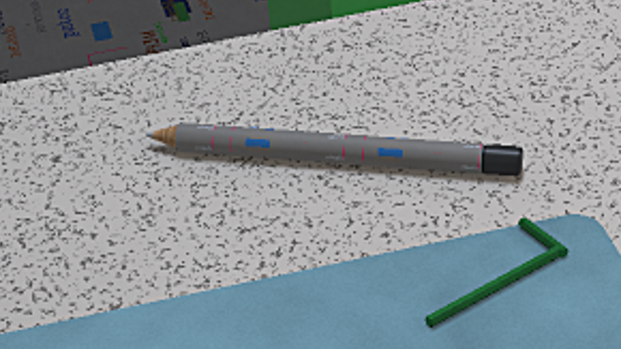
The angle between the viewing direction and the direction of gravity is 53 degrees.
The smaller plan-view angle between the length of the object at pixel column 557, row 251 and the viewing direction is 60 degrees.
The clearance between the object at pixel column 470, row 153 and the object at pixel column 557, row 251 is 2.6 cm.
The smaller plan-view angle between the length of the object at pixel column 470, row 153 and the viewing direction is 74 degrees.
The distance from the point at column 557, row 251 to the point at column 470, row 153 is 5.9 cm.
